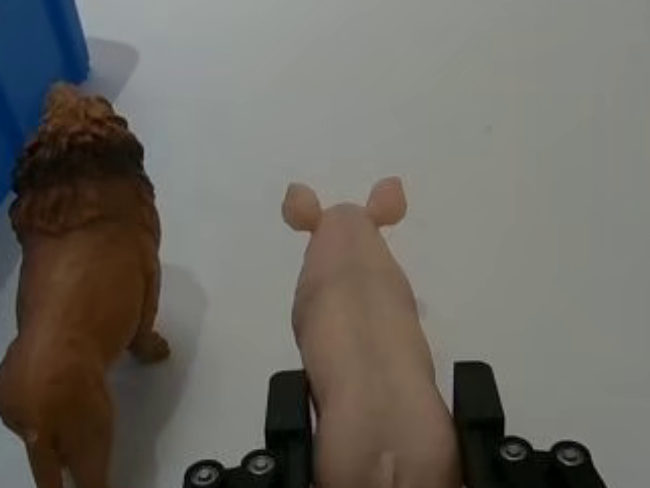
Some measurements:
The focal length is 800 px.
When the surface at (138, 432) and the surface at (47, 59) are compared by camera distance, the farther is the surface at (47, 59).
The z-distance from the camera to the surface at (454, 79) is 307 millimeters.
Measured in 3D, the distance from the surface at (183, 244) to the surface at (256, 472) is 121 millimeters.
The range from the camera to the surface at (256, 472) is 147 millimeters.
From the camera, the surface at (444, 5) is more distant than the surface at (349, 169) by 67 millimeters.
